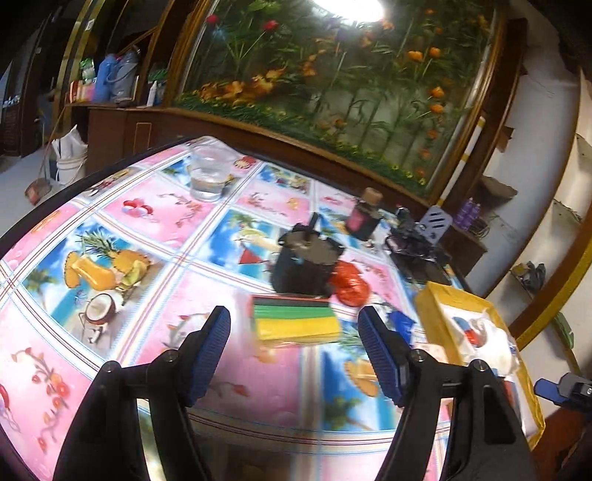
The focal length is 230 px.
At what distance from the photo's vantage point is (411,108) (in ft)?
3.476

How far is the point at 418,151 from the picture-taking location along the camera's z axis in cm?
121.7

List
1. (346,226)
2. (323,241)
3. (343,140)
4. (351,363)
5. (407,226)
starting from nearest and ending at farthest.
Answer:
1. (351,363)
2. (323,241)
3. (346,226)
4. (407,226)
5. (343,140)

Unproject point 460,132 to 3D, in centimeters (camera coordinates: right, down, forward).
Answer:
(108.1, -76.3, 104.8)

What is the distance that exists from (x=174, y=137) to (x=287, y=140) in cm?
69.5

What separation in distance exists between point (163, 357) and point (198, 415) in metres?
0.089

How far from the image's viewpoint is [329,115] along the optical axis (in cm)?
114.2

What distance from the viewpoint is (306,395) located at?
158mm

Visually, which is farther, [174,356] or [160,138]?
[160,138]

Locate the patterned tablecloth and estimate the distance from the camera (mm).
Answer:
(122,236), 204 mm

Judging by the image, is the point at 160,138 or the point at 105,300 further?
the point at 160,138

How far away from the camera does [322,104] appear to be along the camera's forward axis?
1.103 meters

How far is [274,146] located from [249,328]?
1165 millimetres

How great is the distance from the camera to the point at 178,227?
0.851 feet

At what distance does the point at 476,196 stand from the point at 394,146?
71.7 cm

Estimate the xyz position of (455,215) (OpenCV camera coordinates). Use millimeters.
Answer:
(1123, -234, 1294)

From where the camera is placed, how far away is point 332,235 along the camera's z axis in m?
0.391

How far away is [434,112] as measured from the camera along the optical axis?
1034mm
